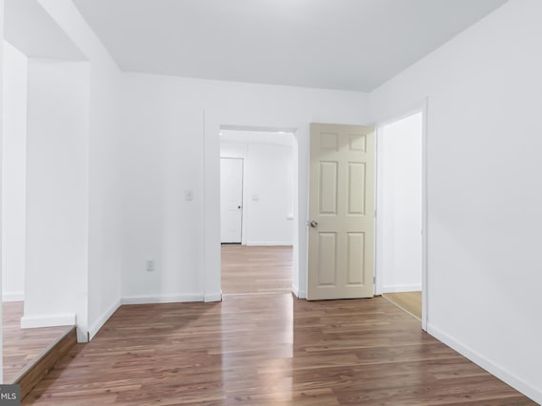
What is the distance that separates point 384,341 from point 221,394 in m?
1.47

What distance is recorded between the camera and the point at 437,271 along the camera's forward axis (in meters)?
2.57

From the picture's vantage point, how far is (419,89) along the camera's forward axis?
9.21 ft

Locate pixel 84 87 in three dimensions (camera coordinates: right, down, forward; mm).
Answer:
(-1541, -950, 2196)

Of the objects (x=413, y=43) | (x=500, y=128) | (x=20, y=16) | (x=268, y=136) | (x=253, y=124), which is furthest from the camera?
(x=268, y=136)

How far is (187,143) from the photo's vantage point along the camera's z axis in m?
3.16

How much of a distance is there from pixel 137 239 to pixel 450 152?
3.23m

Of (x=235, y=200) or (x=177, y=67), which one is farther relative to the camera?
(x=235, y=200)

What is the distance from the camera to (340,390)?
1.77m

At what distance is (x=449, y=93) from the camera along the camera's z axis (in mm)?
2455

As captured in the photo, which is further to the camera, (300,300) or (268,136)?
(268,136)

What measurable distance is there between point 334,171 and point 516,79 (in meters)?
1.77

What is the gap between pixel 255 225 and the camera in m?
7.12

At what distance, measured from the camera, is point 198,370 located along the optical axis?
1.91 m

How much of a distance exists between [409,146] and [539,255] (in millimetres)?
2278

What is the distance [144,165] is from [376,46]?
2659 mm

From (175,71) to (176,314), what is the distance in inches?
104

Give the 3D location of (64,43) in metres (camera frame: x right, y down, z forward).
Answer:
(-1.51, -1.17, 1.93)

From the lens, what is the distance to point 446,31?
2.33 meters

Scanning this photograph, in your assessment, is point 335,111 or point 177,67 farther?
point 335,111

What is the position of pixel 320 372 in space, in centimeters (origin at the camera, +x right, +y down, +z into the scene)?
(34, 118, 194)

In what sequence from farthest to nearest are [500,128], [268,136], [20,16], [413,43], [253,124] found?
[268,136] → [253,124] → [413,43] → [500,128] → [20,16]

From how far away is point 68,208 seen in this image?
2.15m
